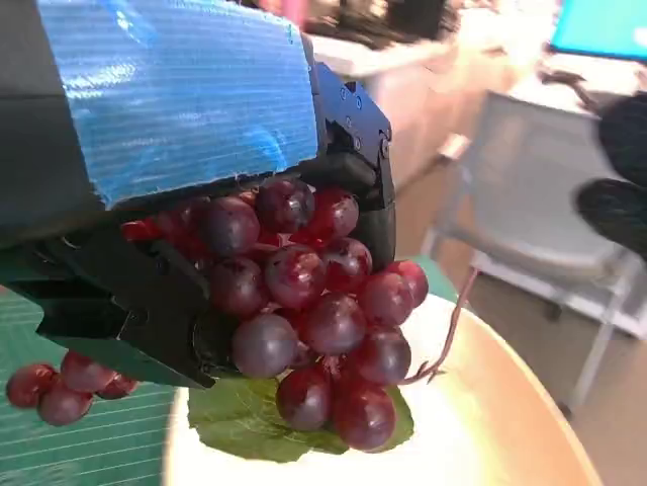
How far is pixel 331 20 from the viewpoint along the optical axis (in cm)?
170.2

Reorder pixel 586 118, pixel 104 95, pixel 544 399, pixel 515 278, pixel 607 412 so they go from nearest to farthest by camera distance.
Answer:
pixel 104 95
pixel 544 399
pixel 586 118
pixel 607 412
pixel 515 278

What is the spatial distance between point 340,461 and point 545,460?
130mm

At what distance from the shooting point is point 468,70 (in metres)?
2.301

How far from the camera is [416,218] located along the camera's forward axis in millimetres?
2008

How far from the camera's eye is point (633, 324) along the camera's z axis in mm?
1440

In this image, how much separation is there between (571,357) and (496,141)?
0.842 m

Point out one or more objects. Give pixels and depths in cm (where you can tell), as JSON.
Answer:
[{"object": "plate", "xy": [486, 425], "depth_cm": 29.4}, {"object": "green leaf", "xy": [253, 425]}, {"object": "grapes", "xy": [313, 304]}]

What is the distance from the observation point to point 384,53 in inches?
58.82

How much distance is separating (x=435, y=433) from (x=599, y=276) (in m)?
0.928

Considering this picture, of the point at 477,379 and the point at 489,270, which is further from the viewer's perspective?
the point at 489,270

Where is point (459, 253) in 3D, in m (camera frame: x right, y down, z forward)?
(0.617, 0.036, 1.778)

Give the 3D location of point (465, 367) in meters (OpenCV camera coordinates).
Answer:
(0.116, 0.098, 0.319)

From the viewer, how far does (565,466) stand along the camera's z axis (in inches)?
9.21

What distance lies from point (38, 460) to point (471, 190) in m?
1.011

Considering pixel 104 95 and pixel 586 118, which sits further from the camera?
pixel 586 118

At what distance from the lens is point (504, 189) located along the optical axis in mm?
985

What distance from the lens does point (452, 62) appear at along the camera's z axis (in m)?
2.096
